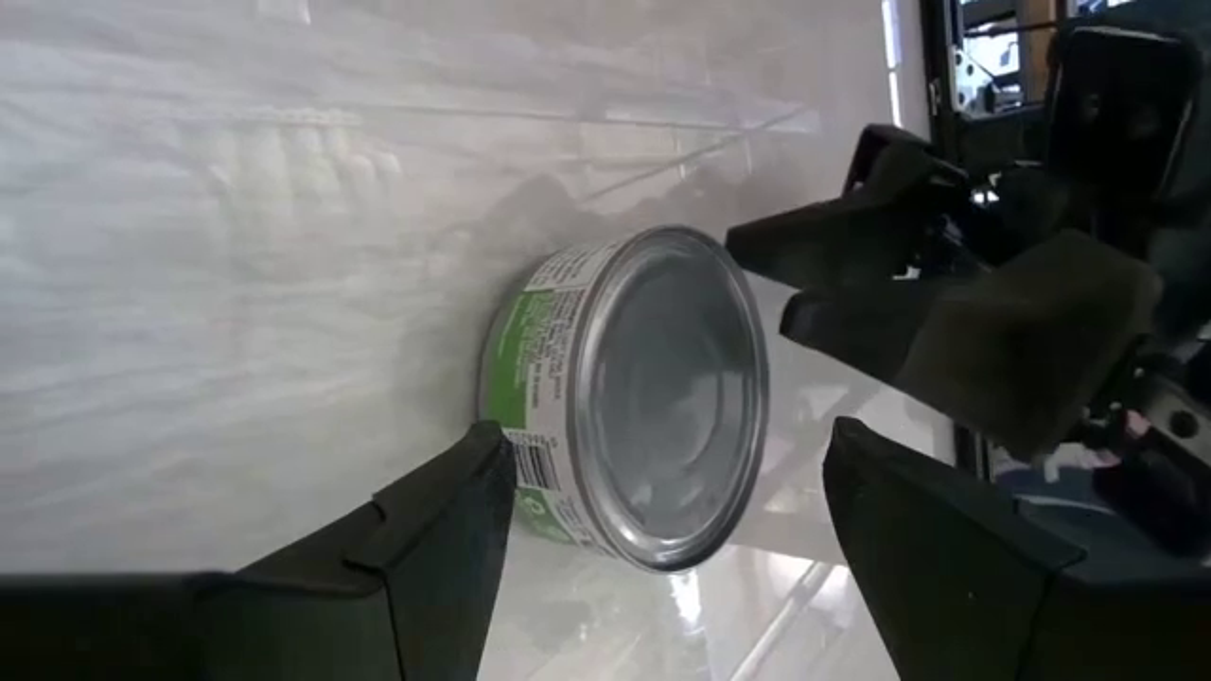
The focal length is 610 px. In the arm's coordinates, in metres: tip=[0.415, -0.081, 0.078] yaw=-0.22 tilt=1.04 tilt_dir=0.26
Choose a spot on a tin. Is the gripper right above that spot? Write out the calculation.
Tin: at (653, 400)
Spot straight below the gripper: (572, 447)
Error right in the image: about 0.028 m
Error up in the image: about 0.008 m
Image right, in the arm's axes = (cos(yaw), sin(yaw)) = (cos(-0.22), sin(-0.22)) = (0.976, -0.218)
Image up, in the arm's axes = (-sin(yaw), cos(yaw)) = (0.218, 0.976)
Move = error right * image right + error up * image up = 0.028 * (0.976, -0.218) + 0.008 * (0.218, 0.976) = (0.029, 0.002) m
New position = tip + move = (0.415, -0.081) + (0.029, 0.002) = (0.444, -0.079) m
Distance to move = sqrt(0.029^2 + 0.002^2) = 0.029 m
Lined up (within 0.02 m)? 0.029 >= 0.02, so no
